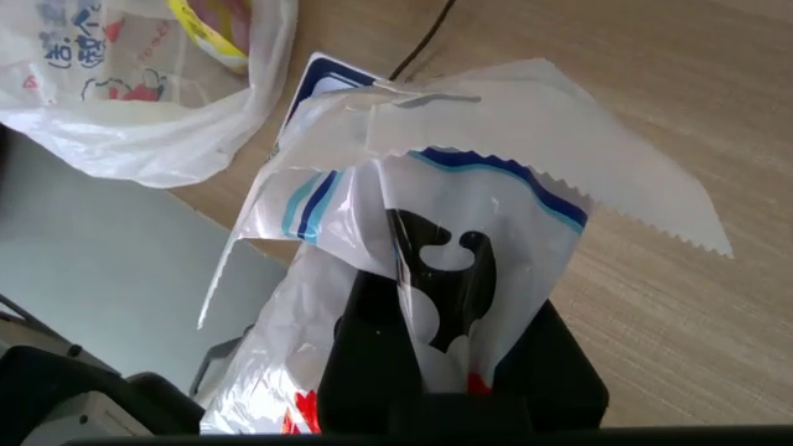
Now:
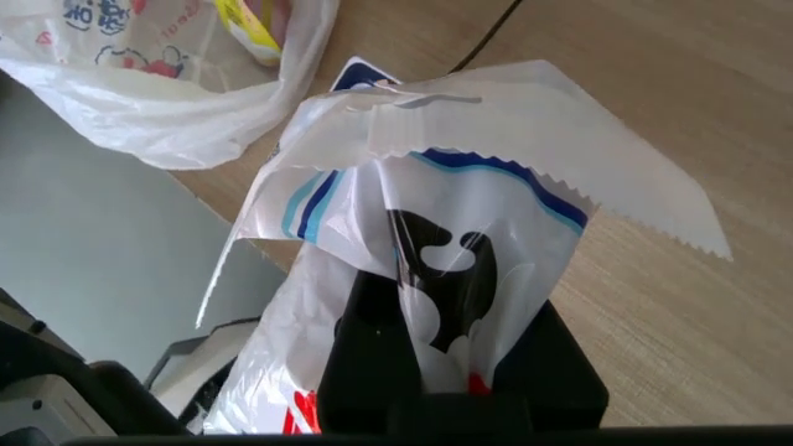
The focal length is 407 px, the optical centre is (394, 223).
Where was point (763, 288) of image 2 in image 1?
[751, 217]
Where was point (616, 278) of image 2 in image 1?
[602, 228]
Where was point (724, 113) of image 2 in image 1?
[694, 46]
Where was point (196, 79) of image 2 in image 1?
[176, 98]
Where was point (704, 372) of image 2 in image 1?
[699, 308]
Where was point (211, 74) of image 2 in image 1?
[190, 90]
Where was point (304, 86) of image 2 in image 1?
[277, 87]
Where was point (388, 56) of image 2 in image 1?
[352, 45]
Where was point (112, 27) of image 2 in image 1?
[91, 60]
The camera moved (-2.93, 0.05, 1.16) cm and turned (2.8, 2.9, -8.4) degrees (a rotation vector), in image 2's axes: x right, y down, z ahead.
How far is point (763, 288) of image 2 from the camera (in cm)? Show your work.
Match in image 1: (751, 217)
Lens distortion: small
Corrected for the turn = (751, 217) rotated by (-2.8, -2.9, 8.4) degrees = (713, 285)
Shift in x = 713 - 763 = -50 px
Pixels from centre = 713 - 394 = 319 px
Depth = (focal length * move right - pixels from centre * move ahead) / shift = (407 * (-2.93) - 319 * 1.16) / (-50) = (-1192.51 - 370.04) / (-50) = -1562.55 / (-50) = 31.3 cm
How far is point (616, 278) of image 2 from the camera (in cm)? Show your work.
Match in image 1: (602, 228)
Lens distortion: small
Corrected for the turn = (602, 228) rotated by (-2.8, -2.9, 8.4) degrees = (573, 276)
Shift in x = 573 - 616 = -43 px
Pixels from centre = 573 - 394 = 179 px
Depth = (focal length * move right - pixels from centre * move ahead) / shift = (407 * (-2.93) - 179 * 1.16) / (-43) = (-1192.51 - 207.64) / (-43) = -1400.15 / (-43) = 32.6 cm
